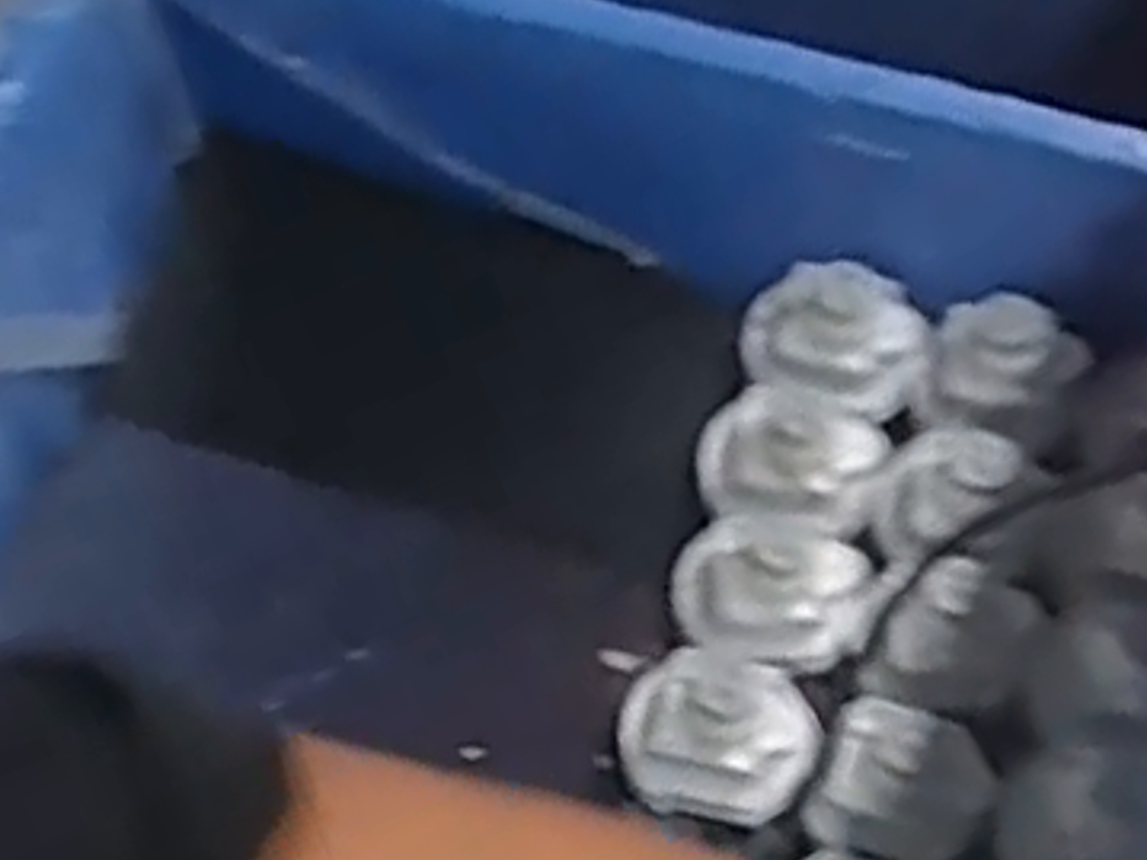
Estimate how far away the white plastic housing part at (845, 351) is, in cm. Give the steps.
Opposite edges: (750, 303), (927, 363)
Actual size ~ 7.9 cm
Size in the image = sqrt((927 - 750)**2 + (363 - 303)**2) = 187 px
Focal length ~ 1810 px
Distance = focal length * actual size / size in the image = 1810 * 7.9 / 187 = 76.5 cm
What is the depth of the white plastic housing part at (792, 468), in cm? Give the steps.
Opposite edges: (695, 452), (891, 452)
Actual size ~ 8.0 cm
Size in the image = 891 - 695 = 196 px
Distance = focal length * actual size / size in the image = 1810 * 8.0 / 196 = 73.9 cm
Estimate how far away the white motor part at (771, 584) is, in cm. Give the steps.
Opposite edges: (675, 562), (865, 616)
Actual size ~ 7.8 cm
Size in the image = sqrt((865 - 675)**2 + (616 - 562)**2) = 198 px
Distance = focal length * actual size / size in the image = 1810 * 7.8 / 198 = 71.3 cm
